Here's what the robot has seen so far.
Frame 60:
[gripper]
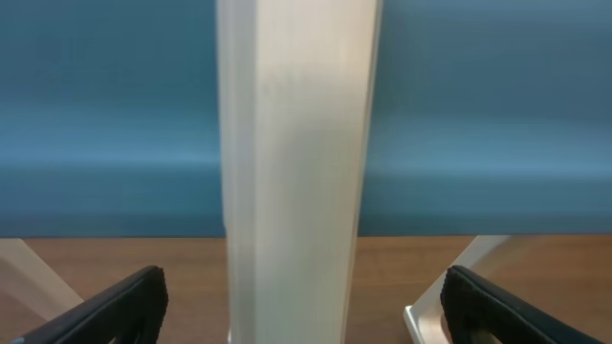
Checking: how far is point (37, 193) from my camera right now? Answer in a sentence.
The distance from the camera to point (37, 193) is 8.5 cm.
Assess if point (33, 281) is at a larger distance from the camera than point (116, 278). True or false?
False.
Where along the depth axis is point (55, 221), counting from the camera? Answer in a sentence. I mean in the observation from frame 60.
The distance from the camera to point (55, 221) comes out to 8.8 cm.
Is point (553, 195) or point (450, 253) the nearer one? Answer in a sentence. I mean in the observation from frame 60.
When point (553, 195) and point (450, 253) are compared by distance to the camera, the closer is point (553, 195).
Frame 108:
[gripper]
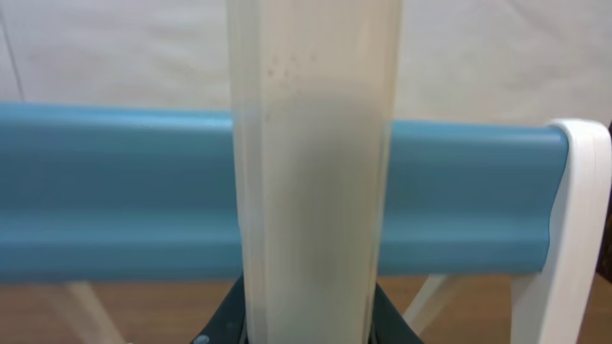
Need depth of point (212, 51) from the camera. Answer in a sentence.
The distance from the camera to point (212, 51) is 36.9 cm.
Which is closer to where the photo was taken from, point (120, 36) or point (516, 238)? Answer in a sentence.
Of point (120, 36) and point (516, 238), the one in front from the camera's view is point (516, 238).
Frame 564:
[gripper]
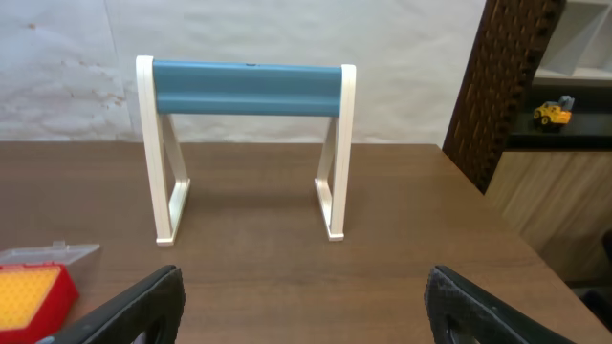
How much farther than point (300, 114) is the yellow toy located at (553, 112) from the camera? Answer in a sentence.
The depth offset of the yellow toy located at (553, 112) relative to point (300, 114) is 57.4 cm.
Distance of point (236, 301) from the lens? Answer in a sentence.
The camera is separated from point (236, 301) by 44.0 cm.
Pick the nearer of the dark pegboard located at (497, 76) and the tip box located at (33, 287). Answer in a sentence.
The dark pegboard located at (497, 76) and the tip box located at (33, 287) differ in depth, and the closer of them is the tip box.
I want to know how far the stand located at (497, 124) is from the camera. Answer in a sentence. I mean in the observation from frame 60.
The photo places the stand located at (497, 124) at a depth of 9.4 cm.
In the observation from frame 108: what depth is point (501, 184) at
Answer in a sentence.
Measured from the camera, point (501, 184) is 13.6 cm away.
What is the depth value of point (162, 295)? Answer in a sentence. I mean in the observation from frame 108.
The estimated depth of point (162, 295) from the camera is 38.6 cm.
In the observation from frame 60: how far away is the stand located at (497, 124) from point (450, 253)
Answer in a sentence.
Point (450, 253) and the stand located at (497, 124) sit about 33.6 cm from each other.
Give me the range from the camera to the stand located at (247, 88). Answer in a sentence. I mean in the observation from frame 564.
The camera is separated from the stand located at (247, 88) by 44.3 cm.
